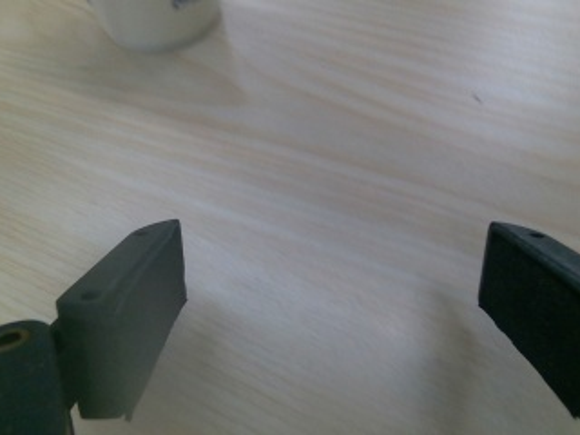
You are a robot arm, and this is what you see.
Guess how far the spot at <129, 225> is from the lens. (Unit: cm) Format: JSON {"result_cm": 12.5}
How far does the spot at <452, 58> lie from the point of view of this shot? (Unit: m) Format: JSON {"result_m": 0.160}
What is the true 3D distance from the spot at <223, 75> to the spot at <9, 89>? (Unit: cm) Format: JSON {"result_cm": 8.4}
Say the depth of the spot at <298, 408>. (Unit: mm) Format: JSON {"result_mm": 100}
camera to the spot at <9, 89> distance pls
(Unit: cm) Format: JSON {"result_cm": 15.5}
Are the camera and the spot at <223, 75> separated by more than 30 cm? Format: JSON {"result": false}
